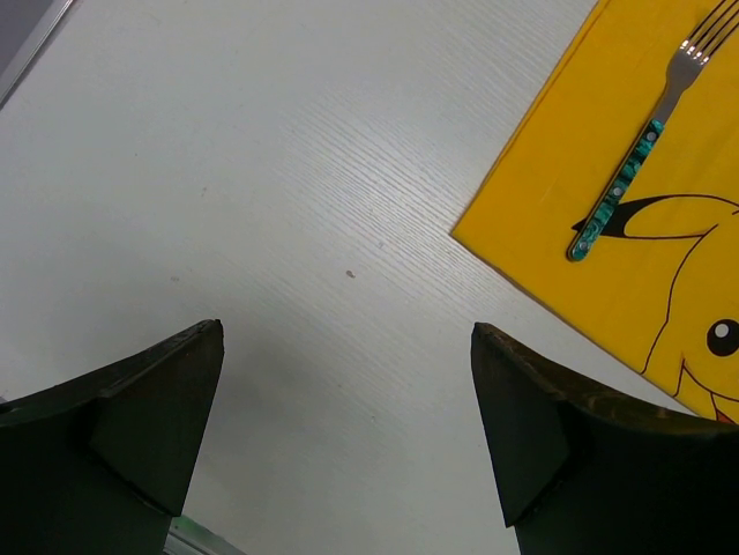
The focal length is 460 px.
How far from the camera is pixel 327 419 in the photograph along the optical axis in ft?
1.065

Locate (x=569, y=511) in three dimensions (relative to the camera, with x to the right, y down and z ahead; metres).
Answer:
(0.037, 0.040, 0.079)

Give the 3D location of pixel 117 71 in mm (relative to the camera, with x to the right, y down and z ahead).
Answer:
(-164, -142, 302)

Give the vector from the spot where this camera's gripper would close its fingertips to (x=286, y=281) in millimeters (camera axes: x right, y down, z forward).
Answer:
(-46, -17, 168)

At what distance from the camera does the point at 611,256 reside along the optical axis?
0.332m

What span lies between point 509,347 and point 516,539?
1.77 inches

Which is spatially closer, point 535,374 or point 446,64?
point 535,374

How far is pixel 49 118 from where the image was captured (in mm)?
300

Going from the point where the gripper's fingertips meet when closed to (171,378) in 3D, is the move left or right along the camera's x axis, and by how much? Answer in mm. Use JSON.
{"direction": "left", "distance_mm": 41}

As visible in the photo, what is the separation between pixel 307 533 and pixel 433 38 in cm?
36.6

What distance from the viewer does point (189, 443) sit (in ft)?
0.405

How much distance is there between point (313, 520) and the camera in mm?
328

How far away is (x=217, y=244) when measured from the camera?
1.025 feet

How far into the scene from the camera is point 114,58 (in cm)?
30.2

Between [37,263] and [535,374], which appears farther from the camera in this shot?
[37,263]

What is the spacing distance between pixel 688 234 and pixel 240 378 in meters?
0.346

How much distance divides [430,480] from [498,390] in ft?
0.800

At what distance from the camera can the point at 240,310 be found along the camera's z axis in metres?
0.316

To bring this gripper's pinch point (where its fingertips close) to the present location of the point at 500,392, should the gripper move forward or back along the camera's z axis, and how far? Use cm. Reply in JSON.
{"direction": "back", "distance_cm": 3.2}

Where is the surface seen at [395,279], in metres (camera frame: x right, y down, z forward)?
(0.025, -0.002, 0.323)

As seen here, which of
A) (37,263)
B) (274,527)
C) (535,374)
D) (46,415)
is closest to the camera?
(46,415)

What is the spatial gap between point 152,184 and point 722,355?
17.26 inches

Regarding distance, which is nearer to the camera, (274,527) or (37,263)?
(37,263)

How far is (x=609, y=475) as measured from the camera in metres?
0.066

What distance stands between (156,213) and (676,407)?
409mm

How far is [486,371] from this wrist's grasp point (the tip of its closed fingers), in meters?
0.047

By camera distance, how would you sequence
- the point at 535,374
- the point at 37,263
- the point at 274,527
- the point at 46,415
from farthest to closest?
the point at 274,527, the point at 37,263, the point at 535,374, the point at 46,415
